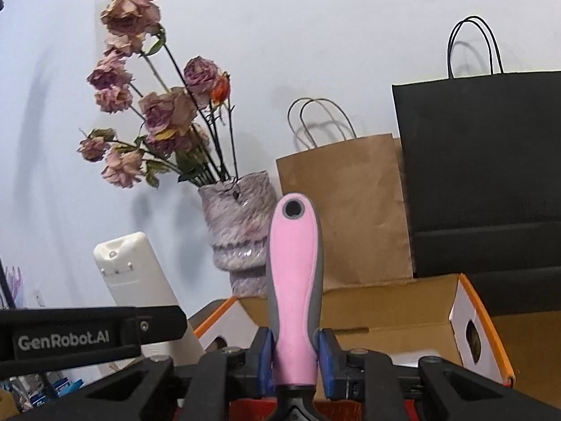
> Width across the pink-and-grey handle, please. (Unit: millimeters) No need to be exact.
25 millimetres
